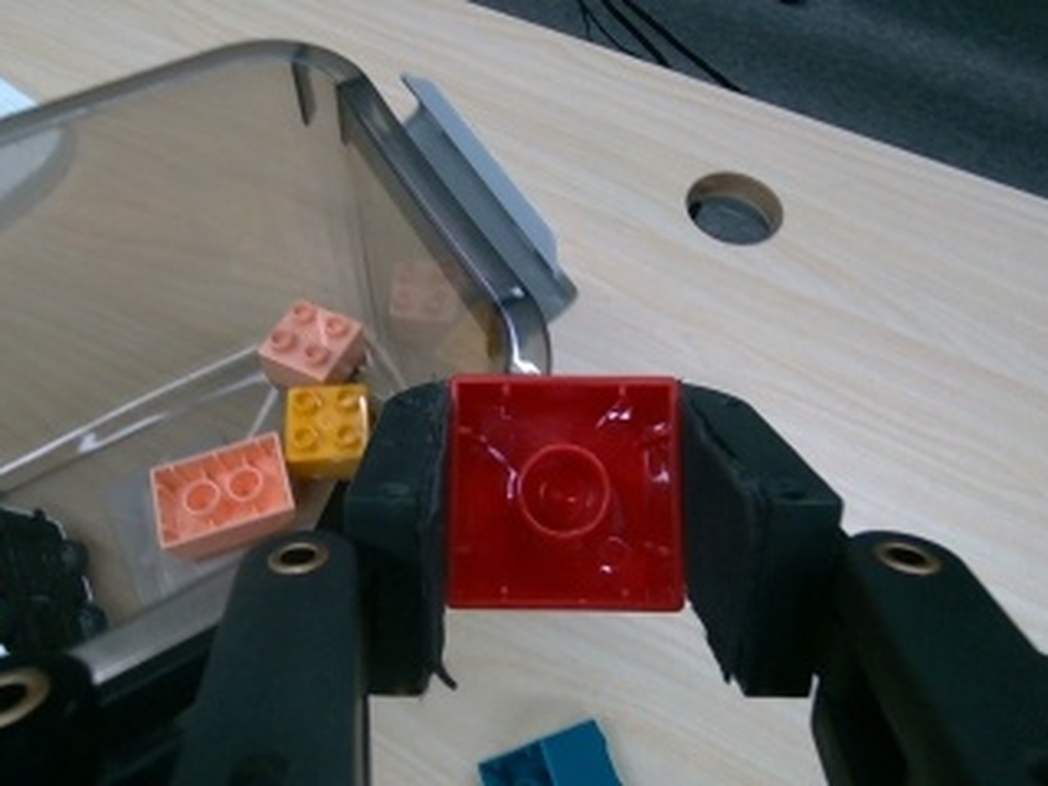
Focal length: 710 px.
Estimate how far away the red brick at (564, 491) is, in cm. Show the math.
Actual size ≈ 3.1 cm
Opposite edges: (564, 378), (564, 607)
Size in pixels = 607 - 378 = 229 px
Depth = focal length × actual size / size in pixels = 710 × 3.1 / 229 = 9.6 cm
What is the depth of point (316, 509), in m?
0.280
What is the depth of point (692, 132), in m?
0.389
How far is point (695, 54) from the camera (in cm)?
137.3
